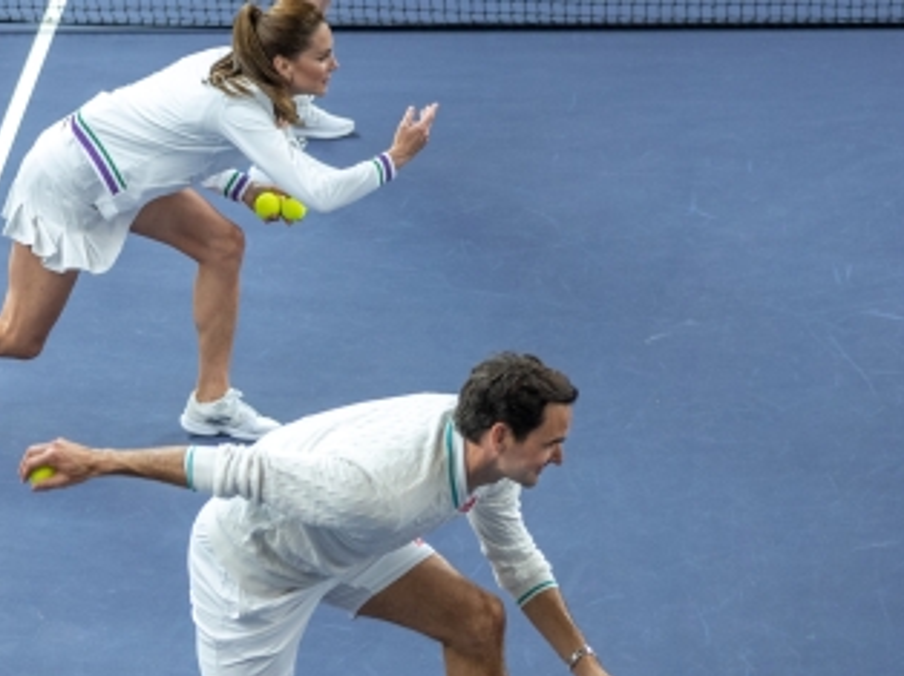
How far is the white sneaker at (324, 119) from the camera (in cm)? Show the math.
Edges: (295, 128), (355, 128)
Real size parallel to the image plane ≈ 27.1 cm
Size in pixels = 355 − 295 = 60 px
Focal length ≈ 4520 px
Distance from the camera = focal length × real size ÷ size in pixels = 4520 × 27.1 ÷ 60 = 2041.5 cm
